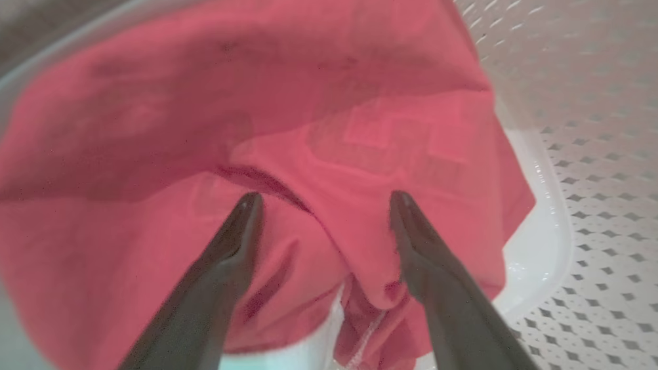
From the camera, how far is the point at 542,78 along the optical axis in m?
0.162

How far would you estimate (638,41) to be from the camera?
11.9 centimetres

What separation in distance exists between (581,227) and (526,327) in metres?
0.077

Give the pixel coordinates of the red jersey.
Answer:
(233, 132)

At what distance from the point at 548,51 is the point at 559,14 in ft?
0.073

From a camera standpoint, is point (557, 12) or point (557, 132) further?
point (557, 132)

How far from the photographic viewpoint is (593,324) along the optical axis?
0.606ft

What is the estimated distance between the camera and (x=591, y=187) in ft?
0.572

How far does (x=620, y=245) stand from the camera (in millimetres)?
170

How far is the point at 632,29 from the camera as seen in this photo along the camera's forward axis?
11.7cm

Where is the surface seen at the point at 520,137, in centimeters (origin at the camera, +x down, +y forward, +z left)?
(-3.0, 19.6, -12.0)

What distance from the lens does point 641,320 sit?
0.163 meters

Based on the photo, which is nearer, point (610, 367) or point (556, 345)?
point (610, 367)

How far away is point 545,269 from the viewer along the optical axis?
0.220 metres

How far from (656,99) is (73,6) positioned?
1.161ft

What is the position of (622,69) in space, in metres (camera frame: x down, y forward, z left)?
(-0.051, 0.131, -0.130)

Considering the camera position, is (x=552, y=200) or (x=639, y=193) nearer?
(x=639, y=193)

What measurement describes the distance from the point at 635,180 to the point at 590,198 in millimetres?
29
